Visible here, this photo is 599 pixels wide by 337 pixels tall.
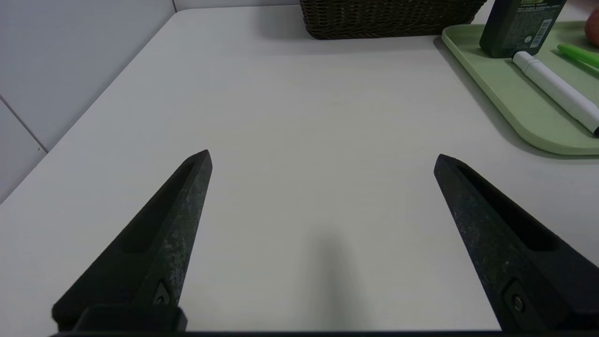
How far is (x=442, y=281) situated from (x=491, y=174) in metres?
0.110

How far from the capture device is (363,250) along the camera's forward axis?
20.0 centimetres

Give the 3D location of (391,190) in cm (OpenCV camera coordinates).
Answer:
(7.2, 1.5, 23.4)

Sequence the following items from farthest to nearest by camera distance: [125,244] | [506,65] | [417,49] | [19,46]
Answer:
1. [417,49]
2. [506,65]
3. [19,46]
4. [125,244]

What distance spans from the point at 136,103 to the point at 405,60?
33.3 centimetres

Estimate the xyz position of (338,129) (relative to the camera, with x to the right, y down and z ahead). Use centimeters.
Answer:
(3.8, -3.9, 29.1)

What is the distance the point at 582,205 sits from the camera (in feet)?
0.708

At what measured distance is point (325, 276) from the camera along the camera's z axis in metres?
0.189

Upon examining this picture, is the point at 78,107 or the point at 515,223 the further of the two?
the point at 78,107

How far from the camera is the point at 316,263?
19.5 cm

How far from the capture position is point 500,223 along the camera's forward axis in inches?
3.29

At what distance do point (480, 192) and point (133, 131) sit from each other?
31.6 centimetres

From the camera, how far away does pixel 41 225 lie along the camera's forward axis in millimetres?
229

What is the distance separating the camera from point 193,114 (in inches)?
12.70

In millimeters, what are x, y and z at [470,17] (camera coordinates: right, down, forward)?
(235, -210, 410)

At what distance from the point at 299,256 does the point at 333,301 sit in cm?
3.6

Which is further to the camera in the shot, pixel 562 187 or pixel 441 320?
pixel 562 187

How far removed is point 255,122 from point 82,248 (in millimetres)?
178

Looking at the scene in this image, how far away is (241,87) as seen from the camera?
1.166ft

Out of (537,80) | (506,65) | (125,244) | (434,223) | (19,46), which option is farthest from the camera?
(506,65)

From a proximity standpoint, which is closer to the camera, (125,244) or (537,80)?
(125,244)

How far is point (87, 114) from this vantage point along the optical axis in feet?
1.106

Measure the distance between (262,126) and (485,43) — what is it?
310 mm
